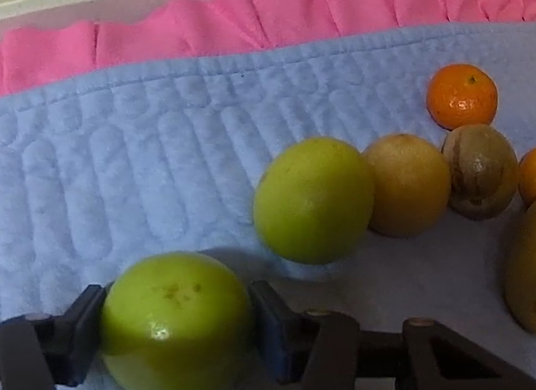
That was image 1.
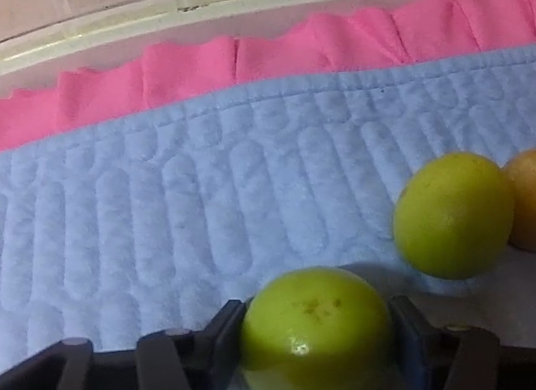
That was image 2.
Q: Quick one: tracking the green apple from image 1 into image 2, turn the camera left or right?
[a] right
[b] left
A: a
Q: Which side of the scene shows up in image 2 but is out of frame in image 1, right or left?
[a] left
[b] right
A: a
